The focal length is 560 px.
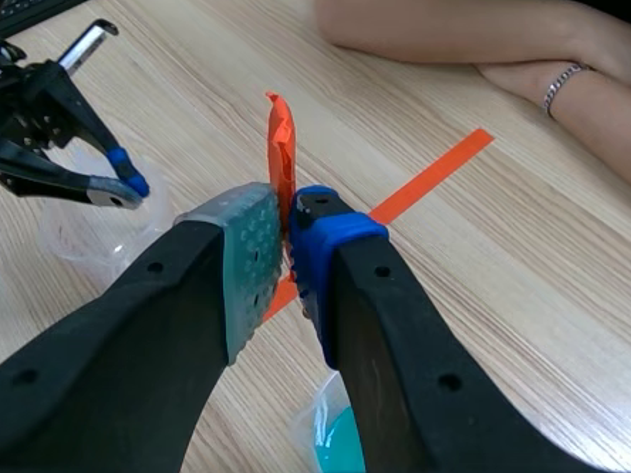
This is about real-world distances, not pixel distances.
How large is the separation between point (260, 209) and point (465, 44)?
46.7 cm

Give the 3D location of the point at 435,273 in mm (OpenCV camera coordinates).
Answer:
(97, 30, 451)

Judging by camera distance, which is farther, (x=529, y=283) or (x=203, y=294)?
(x=529, y=283)

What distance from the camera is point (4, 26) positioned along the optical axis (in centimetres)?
67.6

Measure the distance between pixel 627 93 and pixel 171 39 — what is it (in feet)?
1.611

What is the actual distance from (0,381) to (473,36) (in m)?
0.523

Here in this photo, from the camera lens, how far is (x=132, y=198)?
0.310 m

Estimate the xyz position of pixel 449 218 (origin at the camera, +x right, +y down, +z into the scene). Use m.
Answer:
(0.116, -0.016, 0.476)

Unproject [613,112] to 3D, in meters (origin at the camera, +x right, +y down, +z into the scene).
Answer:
(0.253, -0.105, 0.453)

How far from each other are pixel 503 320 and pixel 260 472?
0.679 ft

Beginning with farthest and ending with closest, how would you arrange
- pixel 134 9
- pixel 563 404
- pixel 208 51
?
pixel 134 9 → pixel 208 51 → pixel 563 404

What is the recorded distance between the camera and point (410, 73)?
57.2 cm

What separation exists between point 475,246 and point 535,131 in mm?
142

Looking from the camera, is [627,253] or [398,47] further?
[398,47]

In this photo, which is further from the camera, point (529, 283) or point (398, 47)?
point (398, 47)

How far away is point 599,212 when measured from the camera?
0.461 metres

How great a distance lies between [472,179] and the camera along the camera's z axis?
1.621 feet

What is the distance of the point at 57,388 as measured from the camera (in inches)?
2.57

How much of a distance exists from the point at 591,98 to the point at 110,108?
0.479 meters

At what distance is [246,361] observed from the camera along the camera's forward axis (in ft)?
1.411

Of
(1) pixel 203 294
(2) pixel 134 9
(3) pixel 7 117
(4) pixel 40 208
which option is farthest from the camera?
(2) pixel 134 9

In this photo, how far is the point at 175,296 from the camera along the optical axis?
0.284 ft

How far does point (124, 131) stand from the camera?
0.575 metres
